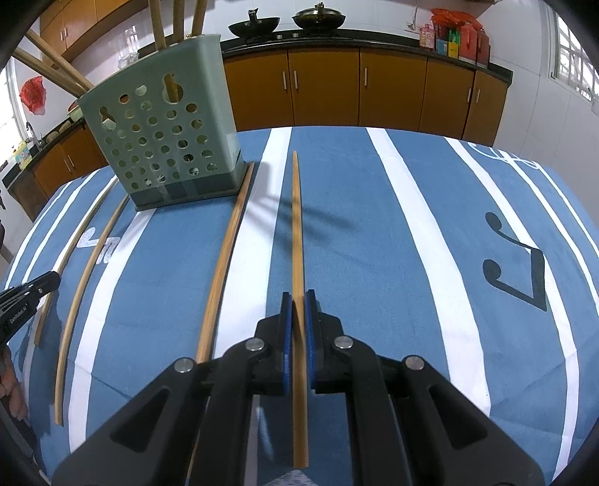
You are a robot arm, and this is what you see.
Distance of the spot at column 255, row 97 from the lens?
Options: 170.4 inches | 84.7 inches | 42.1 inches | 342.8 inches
42.1 inches
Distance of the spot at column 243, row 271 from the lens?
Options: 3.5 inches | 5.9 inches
5.9 inches
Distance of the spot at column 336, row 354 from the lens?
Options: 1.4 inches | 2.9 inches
2.9 inches
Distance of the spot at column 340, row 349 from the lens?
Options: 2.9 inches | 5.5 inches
2.9 inches
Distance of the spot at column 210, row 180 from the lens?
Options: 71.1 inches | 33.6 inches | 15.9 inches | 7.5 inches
7.5 inches
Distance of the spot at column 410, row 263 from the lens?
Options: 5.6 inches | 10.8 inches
5.6 inches
